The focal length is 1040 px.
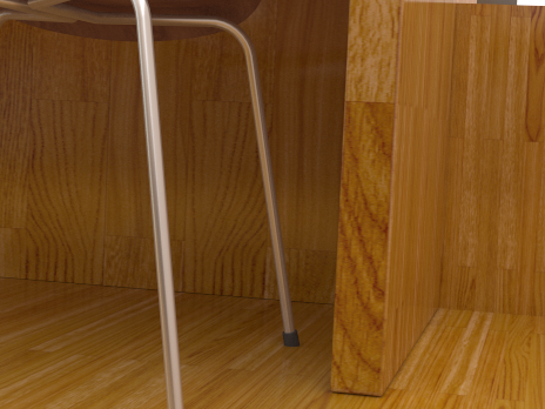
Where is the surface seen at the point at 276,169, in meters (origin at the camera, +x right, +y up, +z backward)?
(0.01, 0.05, -1.42)

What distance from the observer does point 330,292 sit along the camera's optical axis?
4.65 feet

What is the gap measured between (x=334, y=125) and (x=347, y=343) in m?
0.50

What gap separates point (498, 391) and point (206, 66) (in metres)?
0.66

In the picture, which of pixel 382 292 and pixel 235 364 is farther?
pixel 235 364

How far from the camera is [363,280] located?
3.09 ft

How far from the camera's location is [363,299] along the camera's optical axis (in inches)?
37.1

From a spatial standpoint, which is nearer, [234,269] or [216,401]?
[216,401]

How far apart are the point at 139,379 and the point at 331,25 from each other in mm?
601

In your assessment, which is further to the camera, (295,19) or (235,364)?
(295,19)

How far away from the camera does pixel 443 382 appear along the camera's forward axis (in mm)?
1010

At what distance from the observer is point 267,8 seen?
4.63 ft

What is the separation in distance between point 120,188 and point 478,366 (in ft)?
2.02

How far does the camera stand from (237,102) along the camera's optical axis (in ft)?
4.69

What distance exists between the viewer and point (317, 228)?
141cm

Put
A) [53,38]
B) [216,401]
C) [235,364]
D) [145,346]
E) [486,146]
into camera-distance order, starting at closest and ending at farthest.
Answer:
[216,401] → [235,364] → [145,346] → [486,146] → [53,38]

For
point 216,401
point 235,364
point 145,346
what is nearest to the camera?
point 216,401

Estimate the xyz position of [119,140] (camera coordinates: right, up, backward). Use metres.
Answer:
(-0.21, 0.09, -1.48)

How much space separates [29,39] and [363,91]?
0.72 m

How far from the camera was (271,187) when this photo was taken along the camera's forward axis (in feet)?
3.69

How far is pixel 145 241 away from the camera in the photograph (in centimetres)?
148

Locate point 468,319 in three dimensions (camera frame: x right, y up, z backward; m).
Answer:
(0.26, -0.15, -1.35)

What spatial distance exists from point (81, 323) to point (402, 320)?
40cm
